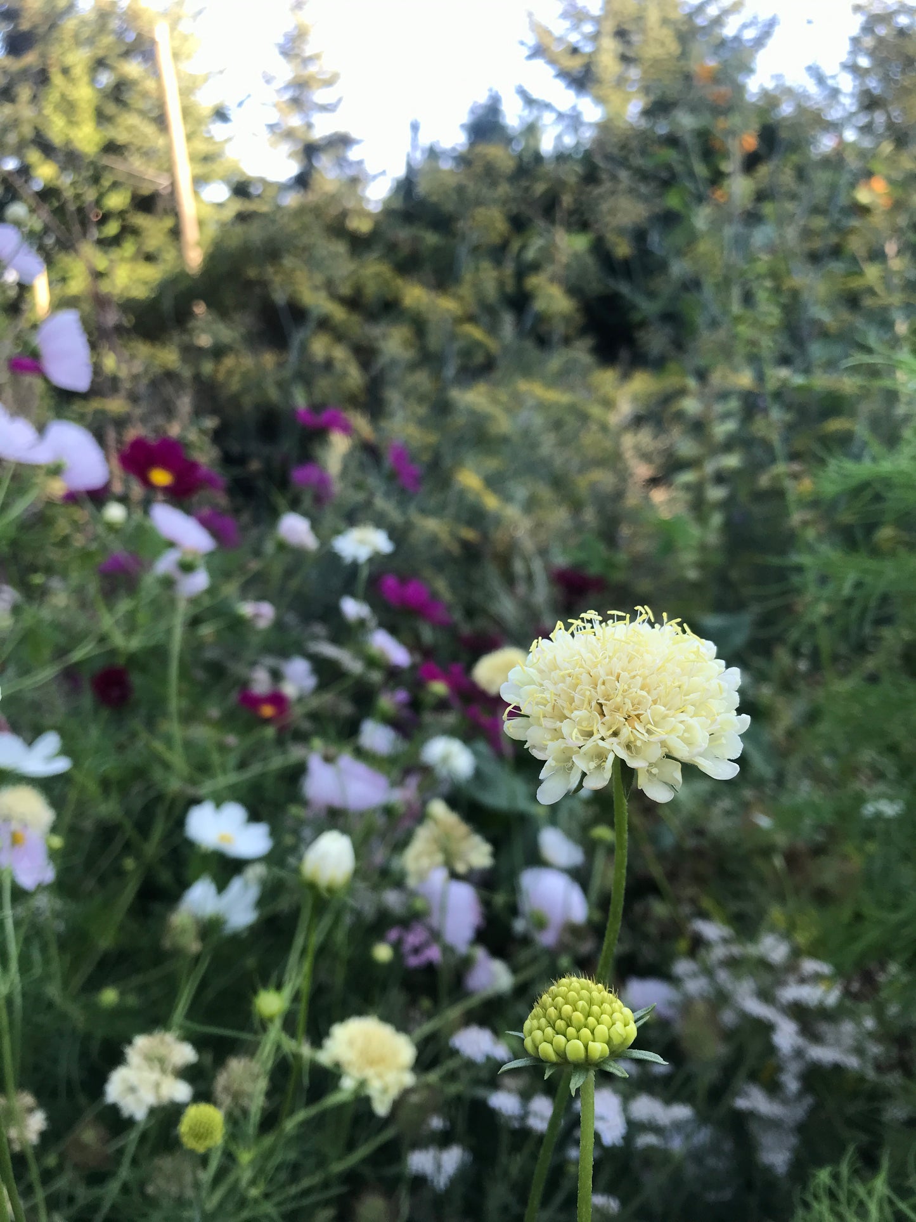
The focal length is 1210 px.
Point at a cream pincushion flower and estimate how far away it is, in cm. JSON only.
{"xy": [625, 704], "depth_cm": 28.5}
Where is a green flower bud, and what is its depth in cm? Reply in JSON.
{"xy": [578, 1024], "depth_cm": 25.1}
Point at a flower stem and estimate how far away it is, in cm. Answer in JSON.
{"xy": [617, 881], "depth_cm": 26.1}
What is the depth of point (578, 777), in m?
0.287
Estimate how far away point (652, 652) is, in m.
0.298
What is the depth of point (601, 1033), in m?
0.249
